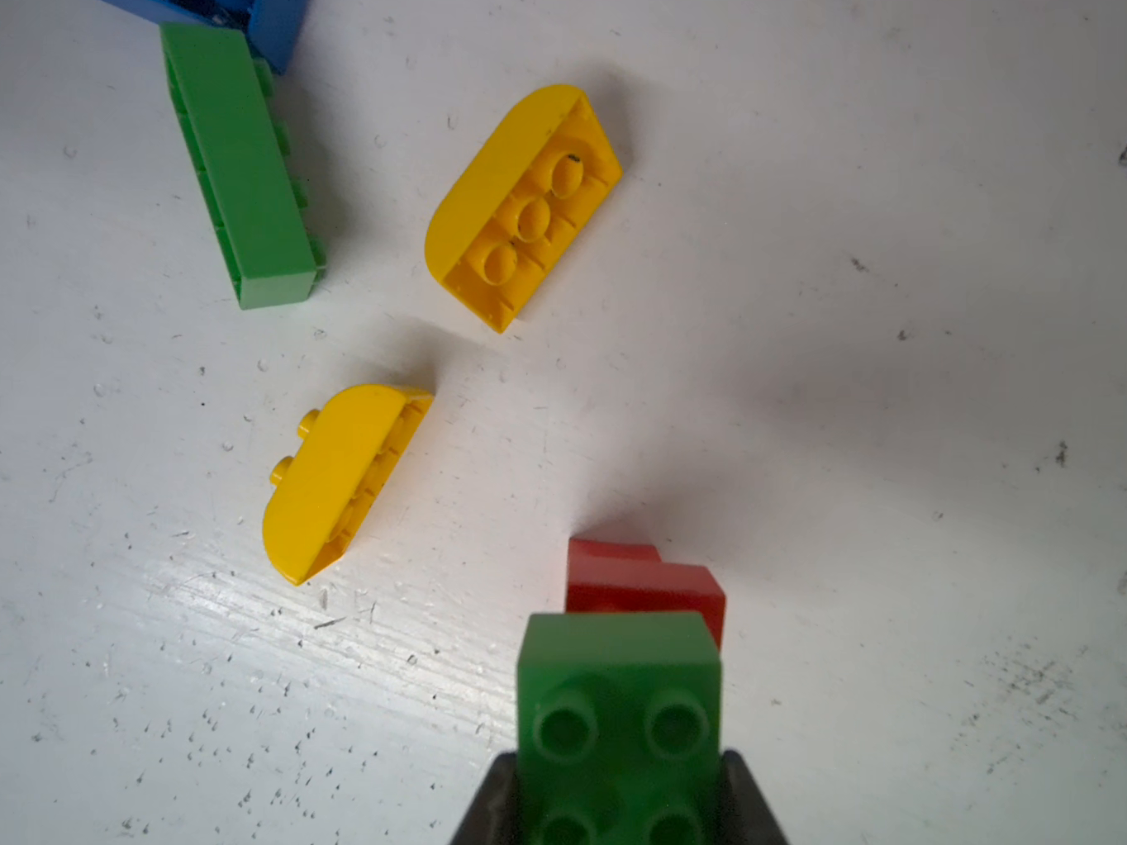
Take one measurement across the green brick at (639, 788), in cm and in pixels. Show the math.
Real size ~ 2.9 cm
Edges: (520, 788), (715, 788)
Apparent size = 715 - 520 = 195 px
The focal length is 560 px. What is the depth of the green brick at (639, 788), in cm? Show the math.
Depth = focal length * real size / apparent size = 560 * 2.9 / 195 = 8.3 cm
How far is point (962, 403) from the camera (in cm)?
20.8
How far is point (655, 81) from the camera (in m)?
0.19
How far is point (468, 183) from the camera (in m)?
0.16
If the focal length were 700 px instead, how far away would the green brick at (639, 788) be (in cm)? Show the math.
Depth = focal length * real size / apparent size = 700 * 2.9 / 195 = 10.4 cm
